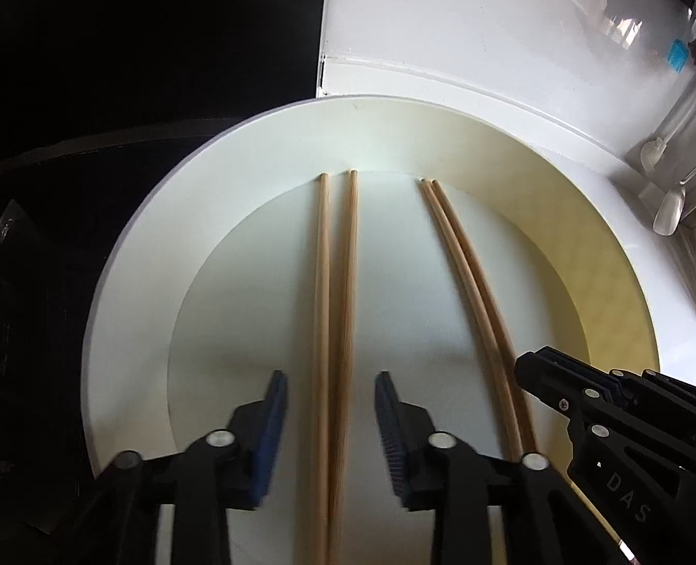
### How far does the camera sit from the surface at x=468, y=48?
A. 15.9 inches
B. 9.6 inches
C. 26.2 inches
B. 9.6 inches

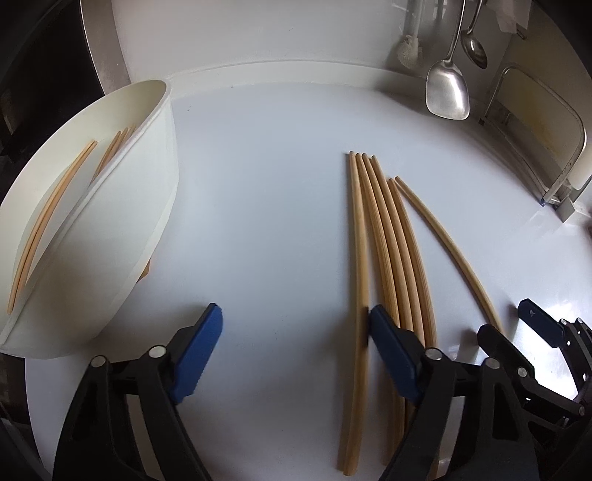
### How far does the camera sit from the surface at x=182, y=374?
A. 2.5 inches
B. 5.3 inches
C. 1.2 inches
A. 2.5 inches

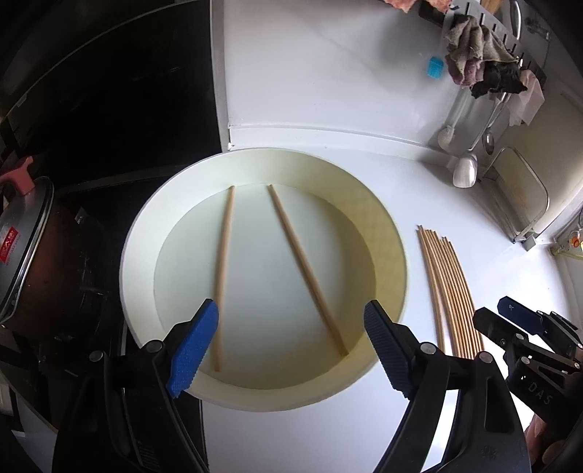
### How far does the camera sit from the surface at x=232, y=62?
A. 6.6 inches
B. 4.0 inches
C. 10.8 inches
C. 10.8 inches

